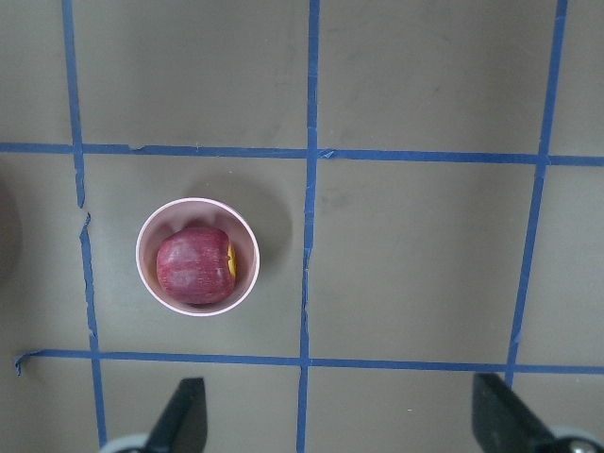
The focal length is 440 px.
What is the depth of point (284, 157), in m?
0.450
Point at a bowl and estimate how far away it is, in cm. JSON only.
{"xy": [183, 212], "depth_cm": 44.8}
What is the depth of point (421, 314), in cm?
48.6
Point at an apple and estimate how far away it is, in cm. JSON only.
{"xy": [195, 259], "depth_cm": 40.2}
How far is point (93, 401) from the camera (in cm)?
52.1
